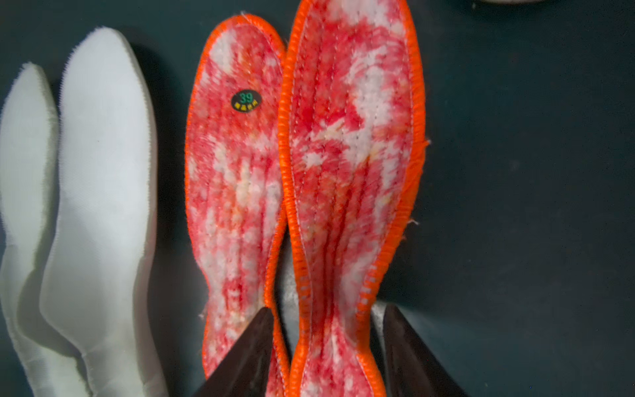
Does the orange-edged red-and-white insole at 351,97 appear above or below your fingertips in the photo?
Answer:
Above.
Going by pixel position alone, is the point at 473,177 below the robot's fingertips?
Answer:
No.
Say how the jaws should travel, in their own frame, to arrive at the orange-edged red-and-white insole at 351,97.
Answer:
Right: 14 millimeters; up: 80 millimeters; forward: 50 millimeters.
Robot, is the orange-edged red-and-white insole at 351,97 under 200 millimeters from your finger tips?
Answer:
Yes.
